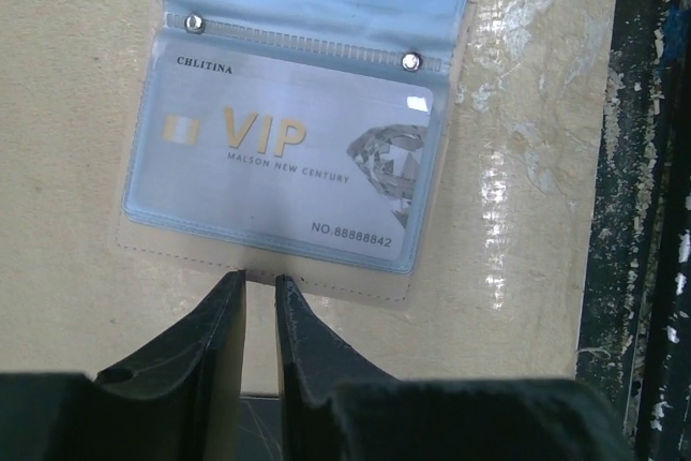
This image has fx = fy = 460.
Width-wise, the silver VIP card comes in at 0.06 m.
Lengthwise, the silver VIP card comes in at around 0.10 m.
